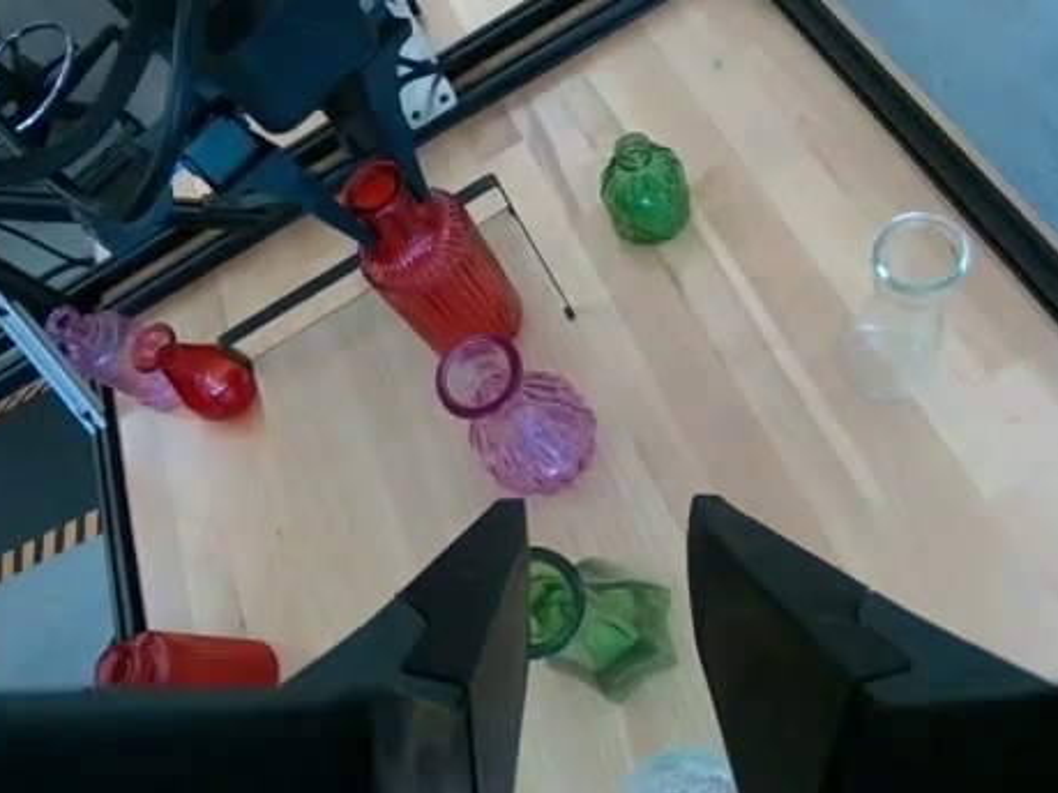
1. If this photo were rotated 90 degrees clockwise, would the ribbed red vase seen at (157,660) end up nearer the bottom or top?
top
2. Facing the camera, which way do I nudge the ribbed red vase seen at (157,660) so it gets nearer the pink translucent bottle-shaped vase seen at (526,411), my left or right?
left
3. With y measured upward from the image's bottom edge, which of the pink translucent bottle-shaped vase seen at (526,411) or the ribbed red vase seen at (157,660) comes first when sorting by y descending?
the pink translucent bottle-shaped vase
